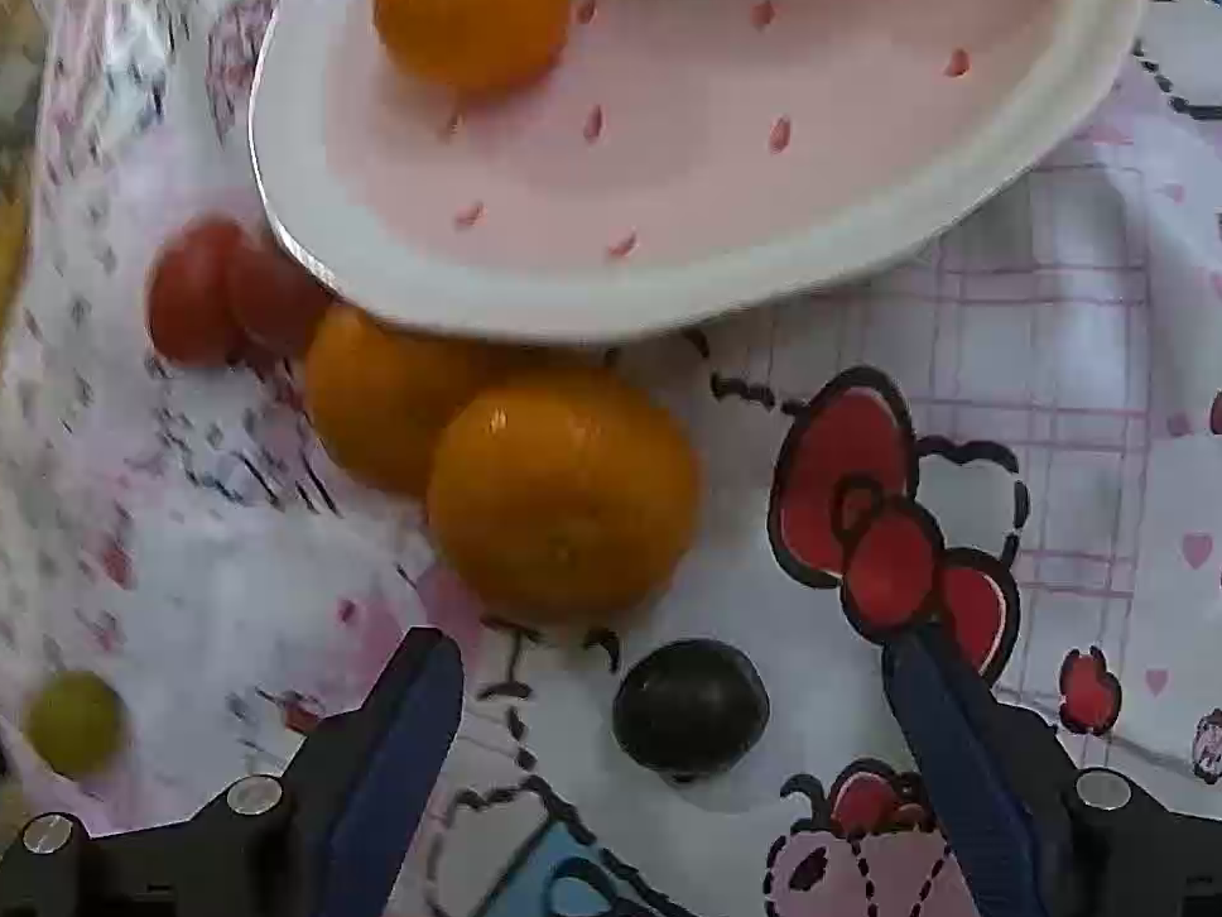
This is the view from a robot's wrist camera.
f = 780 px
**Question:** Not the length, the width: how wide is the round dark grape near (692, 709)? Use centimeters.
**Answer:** 2.6

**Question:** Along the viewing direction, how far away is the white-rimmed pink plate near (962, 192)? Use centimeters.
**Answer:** 9.8

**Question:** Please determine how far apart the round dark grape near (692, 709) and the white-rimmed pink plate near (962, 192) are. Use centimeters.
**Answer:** 8.8

